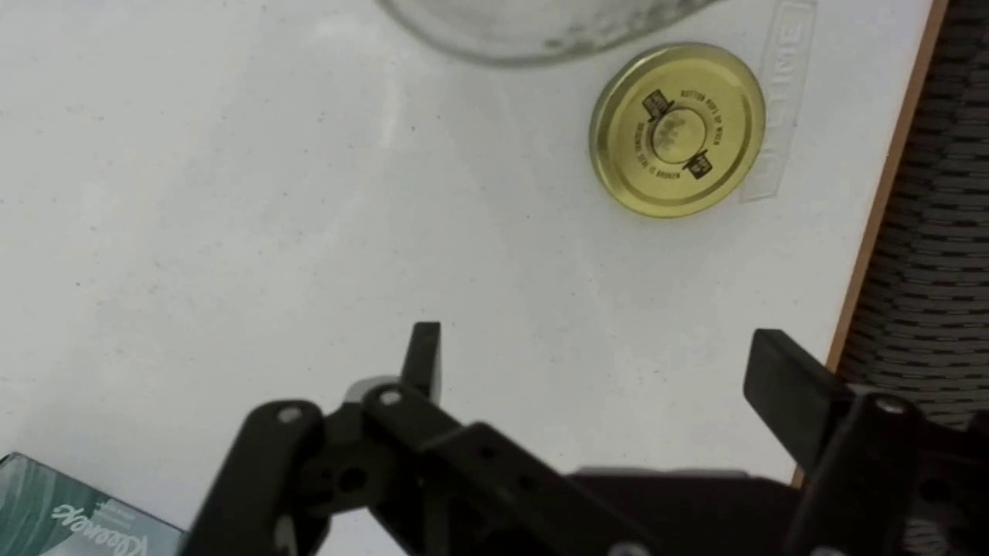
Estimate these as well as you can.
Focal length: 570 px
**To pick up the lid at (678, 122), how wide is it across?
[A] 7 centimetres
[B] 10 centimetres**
[A] 7 centimetres

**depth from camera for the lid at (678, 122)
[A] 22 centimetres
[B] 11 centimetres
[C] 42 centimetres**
[A] 22 centimetres

